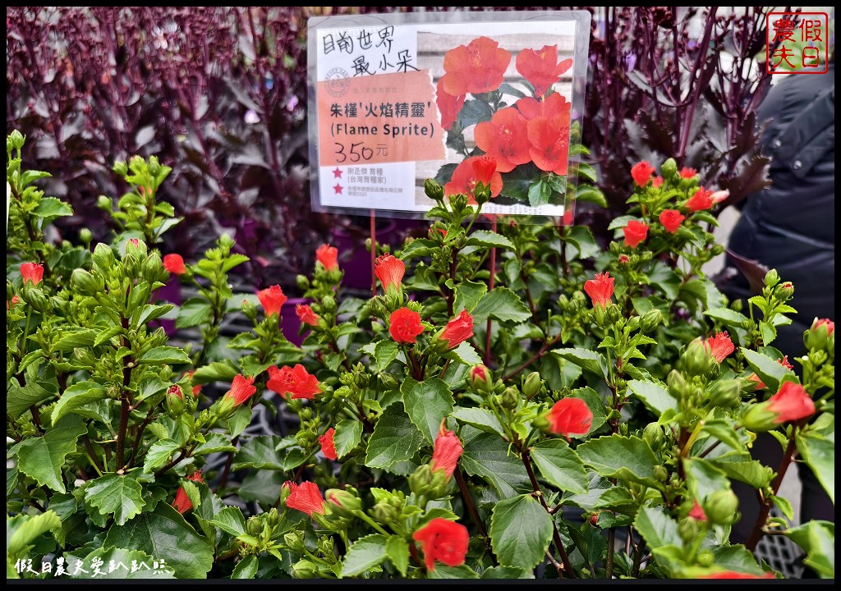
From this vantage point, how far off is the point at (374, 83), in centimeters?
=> That's 60.7 cm.
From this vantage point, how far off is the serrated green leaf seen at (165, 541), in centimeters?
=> That's 48.5 cm.
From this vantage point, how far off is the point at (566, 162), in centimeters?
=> That's 57.0 cm.
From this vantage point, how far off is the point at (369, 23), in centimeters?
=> That's 59.9 cm.
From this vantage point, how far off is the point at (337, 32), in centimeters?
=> That's 60.8 cm.
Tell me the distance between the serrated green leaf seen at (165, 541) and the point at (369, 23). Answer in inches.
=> About 17.0 in apart.
